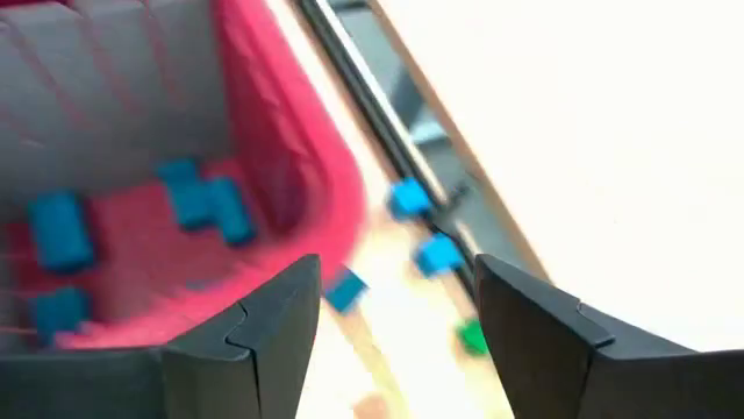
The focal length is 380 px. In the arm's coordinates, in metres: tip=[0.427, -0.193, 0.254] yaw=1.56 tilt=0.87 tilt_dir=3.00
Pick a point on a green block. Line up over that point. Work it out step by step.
Green block: pixel (471, 336)
Where the gripper would land: (335, 369)
Offset right in the image: about 0.128 m
Offset up in the image: about 0.030 m
Image right, in the arm's axes = (cos(yaw), sin(yaw)) = (cos(1.56), sin(1.56)) = (0.011, 1.000)
Image up, in the arm's axes = (-sin(yaw), cos(yaw)) = (-1.000, 0.011)
Move = offset right * image right + offset up * image up = 0.128 * (0.011, 1.000) + 0.030 * (-1.000, 0.011) = (-0.029, 0.128) m
Goal = tip + move = (0.427, -0.193) + (-0.029, 0.128) = (0.398, -0.065) m
Distance to move = sqrt((-0.029)^2 + 0.128^2) = 0.131 m
Lined up already (within 0.02 m)? 0.131 >= 0.02, so no
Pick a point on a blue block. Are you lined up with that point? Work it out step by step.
Blue block: pixel (65, 254)
Where the gripper would land: (335, 369)
Offset right in the image: about -0.223 m
Offset up in the image: about 0.074 m
Image right, in the arm's axes = (cos(yaw), sin(yaw)) = (cos(1.56), sin(1.56)) = (0.011, 1.000)
Image up, in the arm's axes = (-sin(yaw), cos(yaw)) = (-1.000, 0.011)
Move = offset right * image right + offset up * image up = -0.223 * (0.011, 1.000) + 0.074 * (-1.000, 0.011) = (-0.076, -0.222) m
Goal = tip + move = (0.427, -0.193) + (-0.076, -0.222) = (0.351, -0.415) m
Distance to move = sqrt((-0.076)^2 + (-0.222)^2) = 0.235 m
Lined up (within 0.02 m)? 0.235 >= 0.02, so no
